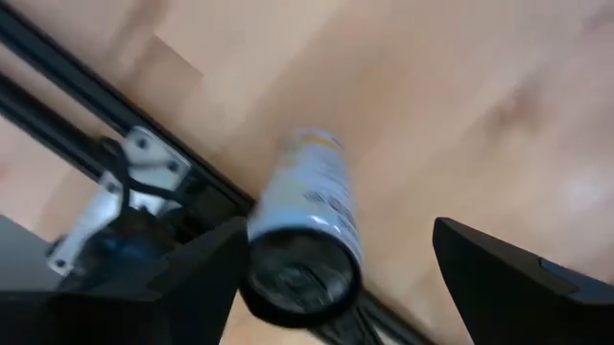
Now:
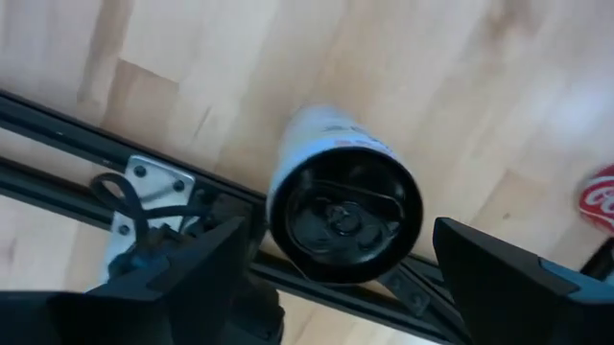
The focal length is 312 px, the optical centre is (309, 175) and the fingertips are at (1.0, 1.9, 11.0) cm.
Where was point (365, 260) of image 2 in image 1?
[302, 312]
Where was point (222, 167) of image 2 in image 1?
[218, 158]
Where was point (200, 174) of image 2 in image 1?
[196, 161]
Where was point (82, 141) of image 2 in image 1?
[95, 98]
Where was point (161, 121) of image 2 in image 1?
[175, 101]
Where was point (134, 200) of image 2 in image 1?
[126, 169]
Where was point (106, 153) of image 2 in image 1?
[114, 115]
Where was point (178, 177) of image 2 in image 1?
[175, 159]
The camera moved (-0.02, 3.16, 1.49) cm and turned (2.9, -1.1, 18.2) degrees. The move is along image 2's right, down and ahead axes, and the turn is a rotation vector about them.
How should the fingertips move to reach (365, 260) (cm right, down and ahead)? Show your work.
Same point in image 1: (302, 312)
Lens distortion: small
Corrected for the turn = (302, 312) rotated by (-2.9, 1.1, -18.2) degrees = (355, 325)
Disparity in y = 325 − 260 = 65 px
Pixels from centre = 325 − 175 = 150 px
Depth = (focal length × move down − pixels from centre × move ahead) / disparity = (312 × 3.16 − 150 × 1.49) / 65 = (985.92 − 223.5) / 65 = 762.42 / 65 = 11.7 cm
Right of the camera = (x − centre x) × depth / focal length = (365 − 309) × 11.7 / 312 = 2.1 cm
Down from the camera = (y − centre y) × depth / focal length = (260 − 175) × 11.7 / 312 = 3.2 cm
Offset = (right, down, depth) − fingertips = (2.1, 3.2, 11.7) − (1.0, 1.9, 11.0) = (1.1, 1.3, 0.7) cm
If I closed now, would that point be between the fingertips? maybe
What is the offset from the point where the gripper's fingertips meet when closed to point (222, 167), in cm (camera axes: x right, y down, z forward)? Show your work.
Same point in image 1: (218, 158)
Lens distortion: small
Corrected for the turn = (218, 158) rotated by (-2.9, 1.1, -18.2) degrees = (226, 202)
Disparity in y = 202 − 167 = 35 px
Pixels from centre = 202 − 175 = 27 px
Depth = (focal length × move down − pixels from centre × move ahead) / disparity = (312 × 3.16 − 27 × 1.49) / 35 = (985.92 − 40.23) / 35 = 945.69 / 35 = 27.0 cm
Right of the camera = (x − centre x) × depth / focal length = (222 − 309) × 27.0 / 312 = -7.5 cm
Down from the camera = (y − centre y) × depth / focal length = (167 − 175) × 27.0 / 312 = -0.7 cm
Offset = (right, down, depth) − fingertips = (-7.5, -0.7, 27.0) − (1.0, 1.9, 11.0) = (-8.5, -2.6, 16.0) cm
If I closed now, would that point be between the fingertips? no
